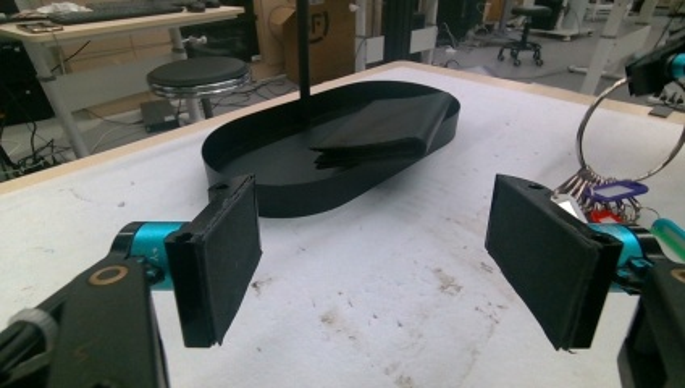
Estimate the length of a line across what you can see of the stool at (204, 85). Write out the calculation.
Real span ≈ 25.8 cm
Edge pixels: (165, 96), (249, 73)
Span in the image = √((249 − 165)² + (96 − 73)²) = 87 px
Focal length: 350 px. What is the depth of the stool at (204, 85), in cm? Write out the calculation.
Depth = focal length × real span ÷ span in the image = 350 × 25.8 ÷ 87 = 103.8 cm
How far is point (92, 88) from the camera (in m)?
1.498
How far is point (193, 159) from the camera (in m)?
0.355
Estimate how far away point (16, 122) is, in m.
2.021
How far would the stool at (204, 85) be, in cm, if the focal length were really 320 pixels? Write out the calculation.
Depth = focal length × real span ÷ span in the image = 320 × 25.8 ÷ 87 = 94.9 cm
